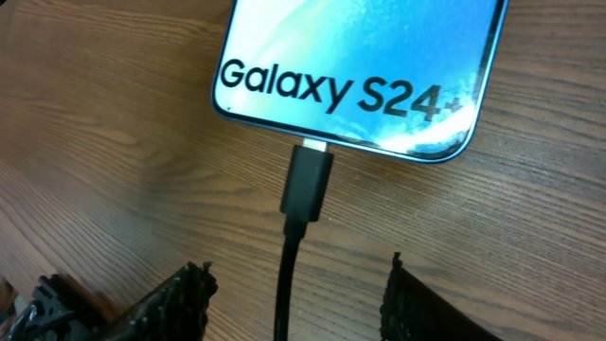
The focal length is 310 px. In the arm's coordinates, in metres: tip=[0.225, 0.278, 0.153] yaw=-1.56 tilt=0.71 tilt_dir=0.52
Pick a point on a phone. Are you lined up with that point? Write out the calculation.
Phone: at (356, 74)
Going straight down, the gripper lands at: (380, 247)
Offset right in the image ≈ 0.021 m (measured in the arm's xy plane; from this camera angle, the point appears left of the landing spot)
Offset up in the image ≈ 0.063 m
Image right, in the arm's axes = (cos(yaw), sin(yaw)) = (cos(-1.56), sin(-1.56)) = (0.011, -1.000)
Image up, in the arm's axes = (-sin(yaw), cos(yaw)) = (1.000, 0.011)
Move = offset right × image right + offset up × image up = 0.021 × (0.011, -1.000) + 0.063 × (1.000, 0.011) = (0.063, -0.020) m
New position = tip + move = (0.225, 0.278) + (0.063, -0.020) = (0.288, 0.258) m
Length of the move = √(0.063² + (-0.020)²) = 0.066 m
Lined up (within 0.02 m)? 0.066 ≥ 0.02, so no
